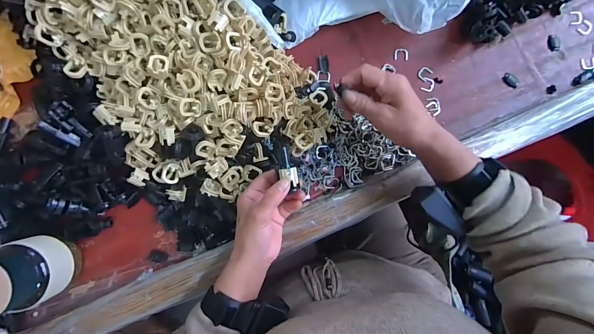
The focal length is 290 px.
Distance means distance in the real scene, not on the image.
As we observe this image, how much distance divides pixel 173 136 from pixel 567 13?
59.4 centimetres

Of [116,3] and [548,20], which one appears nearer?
[116,3]

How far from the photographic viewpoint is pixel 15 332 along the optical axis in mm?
367

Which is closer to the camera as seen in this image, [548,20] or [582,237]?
[582,237]

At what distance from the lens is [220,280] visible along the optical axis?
324 millimetres

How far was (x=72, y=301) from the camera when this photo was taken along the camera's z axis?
1.259 ft

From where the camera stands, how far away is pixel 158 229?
39.7cm

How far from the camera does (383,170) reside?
1.371 feet

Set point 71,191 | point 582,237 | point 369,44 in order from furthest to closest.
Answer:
point 369,44
point 71,191
point 582,237

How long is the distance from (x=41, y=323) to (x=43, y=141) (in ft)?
0.79

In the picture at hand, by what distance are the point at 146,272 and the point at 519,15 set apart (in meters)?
0.64

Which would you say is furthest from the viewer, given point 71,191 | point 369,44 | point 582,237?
point 369,44

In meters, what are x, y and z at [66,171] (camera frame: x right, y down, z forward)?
(-0.298, 0.006, 0.370)

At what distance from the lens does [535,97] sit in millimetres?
437

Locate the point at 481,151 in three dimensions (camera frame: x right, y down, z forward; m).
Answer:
(0.253, -0.021, 0.410)

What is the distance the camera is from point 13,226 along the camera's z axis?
361 millimetres

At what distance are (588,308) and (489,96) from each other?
298 millimetres

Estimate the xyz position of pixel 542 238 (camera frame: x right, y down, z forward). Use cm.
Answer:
(24.8, 7.3, 30.2)

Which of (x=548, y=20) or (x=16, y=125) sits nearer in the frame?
(x=16, y=125)

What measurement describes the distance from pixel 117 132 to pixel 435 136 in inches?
14.38

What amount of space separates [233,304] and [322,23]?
1.235 feet

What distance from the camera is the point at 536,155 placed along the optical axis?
2.554 feet

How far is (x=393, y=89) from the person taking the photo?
305 mm
